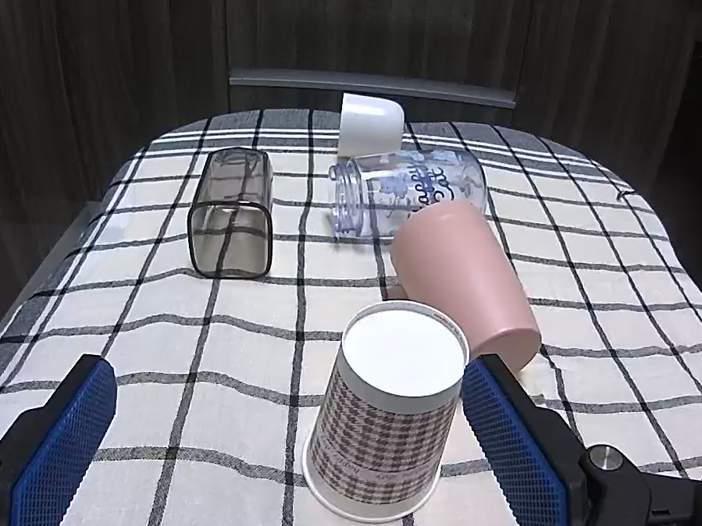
Operator: Compared with the spot now at the image centre, does the smoky square cup @ x=233, y=212 slip out of the picture earlier or later when the camera turns left?
Robot: later
Operator: Suppose a light puff of air blows the pink cup @ x=467, y=286 slightly toward the camera's left. Do the pink cup @ x=467, y=286 and the smoky square cup @ x=233, y=212 end up closer together or further apart?
Robot: closer together
Operator: Turn the image upside down: which of the white cup @ x=369, y=126 or the pink cup @ x=467, y=286 would now appear lower?
Robot: the white cup
